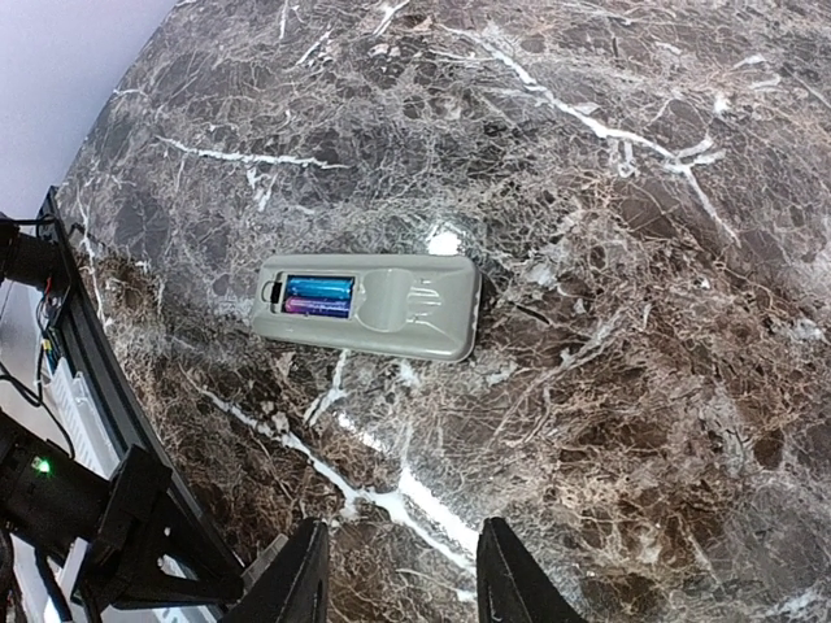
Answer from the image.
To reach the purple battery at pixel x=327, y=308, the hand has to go left.
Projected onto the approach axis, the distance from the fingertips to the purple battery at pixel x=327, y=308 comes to 5.5 inches.
